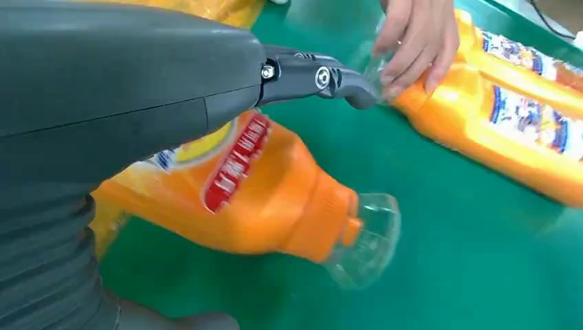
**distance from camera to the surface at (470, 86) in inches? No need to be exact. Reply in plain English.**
12 in, roughly.

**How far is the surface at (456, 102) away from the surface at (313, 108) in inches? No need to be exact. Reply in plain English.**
Somewhere around 6 in.

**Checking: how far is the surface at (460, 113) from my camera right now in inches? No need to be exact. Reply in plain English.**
The surface at (460, 113) sits about 12 in away.

